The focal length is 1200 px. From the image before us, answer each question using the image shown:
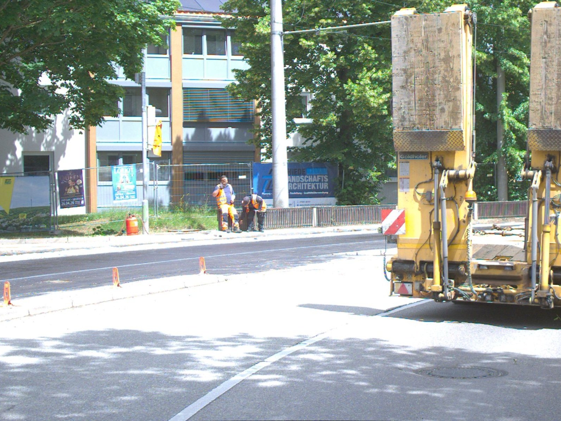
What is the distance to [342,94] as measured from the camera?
43.1m

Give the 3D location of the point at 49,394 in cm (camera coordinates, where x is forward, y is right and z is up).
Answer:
(881, -169, -134)

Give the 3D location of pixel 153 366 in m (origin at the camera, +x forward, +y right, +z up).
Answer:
(10.22, -1.08, -1.31)

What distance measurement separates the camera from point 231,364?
33.8 ft

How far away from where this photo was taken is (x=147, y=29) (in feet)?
99.5

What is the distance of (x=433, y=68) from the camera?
1281 centimetres

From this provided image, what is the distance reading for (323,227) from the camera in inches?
1418

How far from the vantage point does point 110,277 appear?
19.4 m

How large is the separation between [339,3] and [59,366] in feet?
102

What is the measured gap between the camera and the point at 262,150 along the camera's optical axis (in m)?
50.8

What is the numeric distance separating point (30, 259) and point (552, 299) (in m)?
14.0

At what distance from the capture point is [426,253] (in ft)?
43.5

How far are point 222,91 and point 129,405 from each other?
42.3 meters

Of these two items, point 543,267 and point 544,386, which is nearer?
point 544,386

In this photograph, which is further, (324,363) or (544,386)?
(324,363)

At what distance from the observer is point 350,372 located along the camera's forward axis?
996cm

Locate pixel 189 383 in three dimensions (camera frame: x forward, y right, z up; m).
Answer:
(9.39, -0.71, -1.34)

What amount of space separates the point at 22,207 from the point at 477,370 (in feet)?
96.3

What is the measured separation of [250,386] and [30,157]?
39.9m

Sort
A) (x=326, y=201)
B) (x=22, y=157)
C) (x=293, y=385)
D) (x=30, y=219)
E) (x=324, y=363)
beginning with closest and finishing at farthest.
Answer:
(x=293, y=385) < (x=324, y=363) < (x=30, y=219) < (x=326, y=201) < (x=22, y=157)

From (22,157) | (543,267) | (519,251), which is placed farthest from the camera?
(22,157)

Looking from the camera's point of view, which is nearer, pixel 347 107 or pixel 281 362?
pixel 281 362

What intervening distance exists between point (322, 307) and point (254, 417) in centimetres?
723
